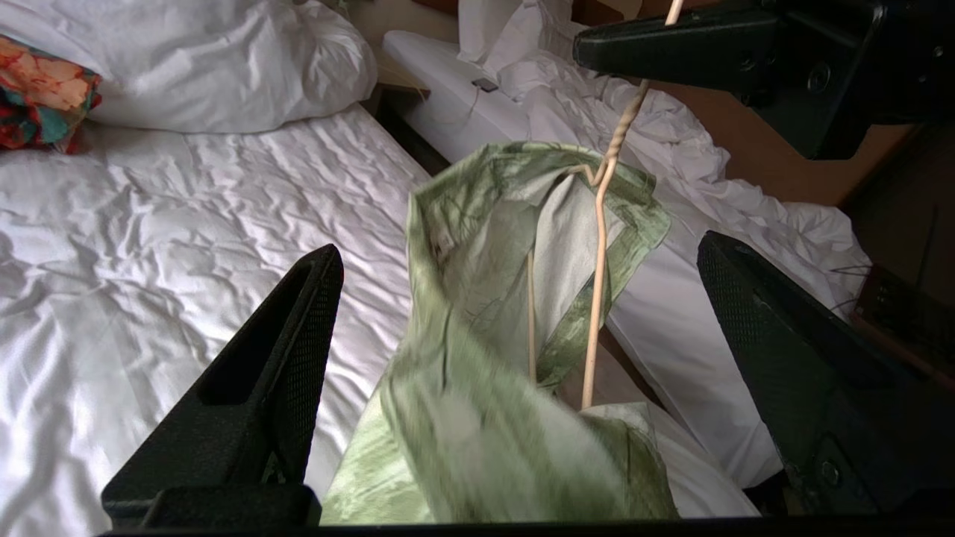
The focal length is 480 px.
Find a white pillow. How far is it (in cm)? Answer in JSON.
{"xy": [213, 66], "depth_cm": 79.7}
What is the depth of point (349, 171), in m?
0.93
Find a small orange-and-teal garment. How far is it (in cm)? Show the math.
Pixel: (48, 86)
Opposite edges: (44, 146), (51, 55)
Size in pixels = sqrt((51 - 44)^2 + (146 - 55)^2) = 91 px
Actual size ≈ 12.7 cm
Depth = focal length * actual size / size in pixels = 480 * 12.7 / 91 = 67.0 cm
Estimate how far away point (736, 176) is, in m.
2.10
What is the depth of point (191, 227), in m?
0.65
